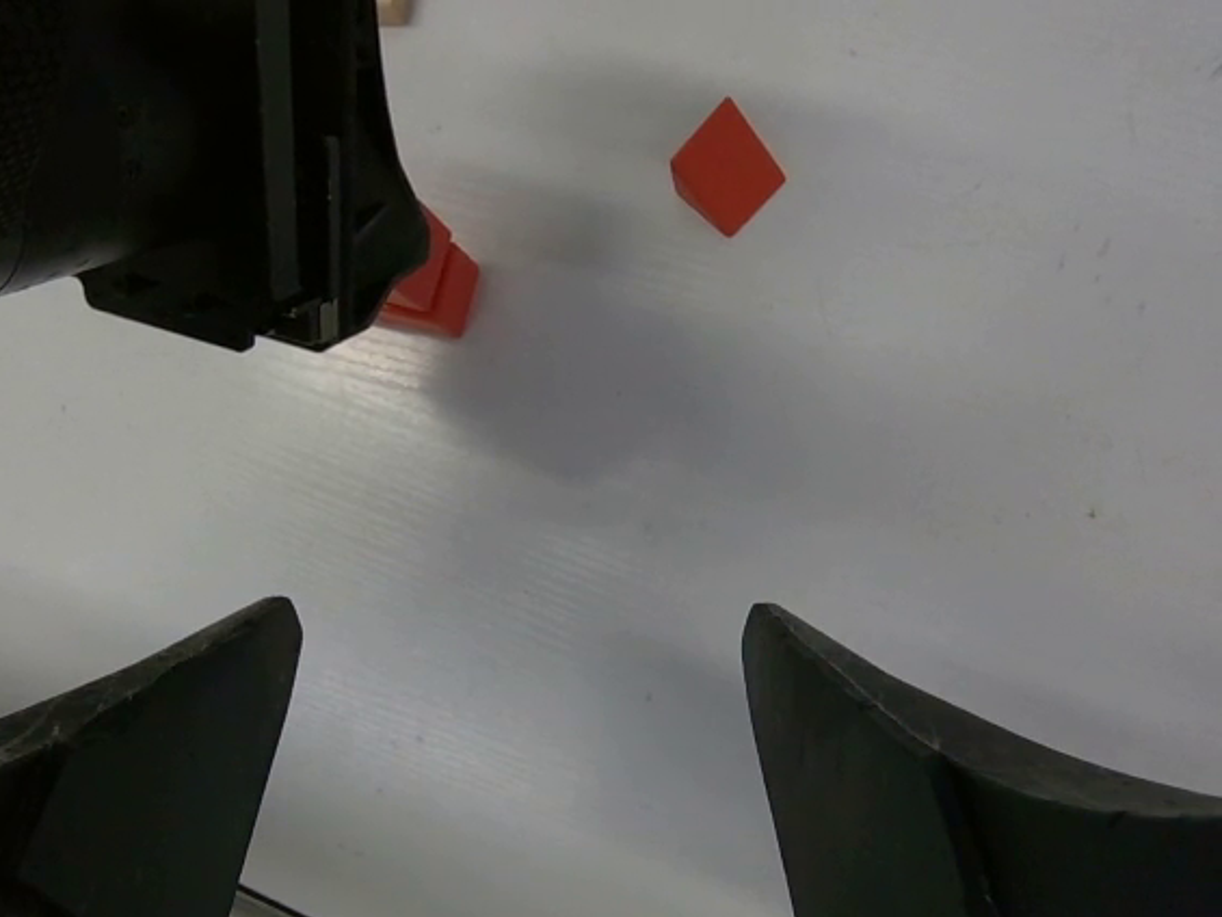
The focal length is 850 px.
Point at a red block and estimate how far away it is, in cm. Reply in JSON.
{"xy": [729, 174], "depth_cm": 29.6}
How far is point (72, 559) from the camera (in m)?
0.373
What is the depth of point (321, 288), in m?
0.193
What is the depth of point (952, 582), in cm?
29.2
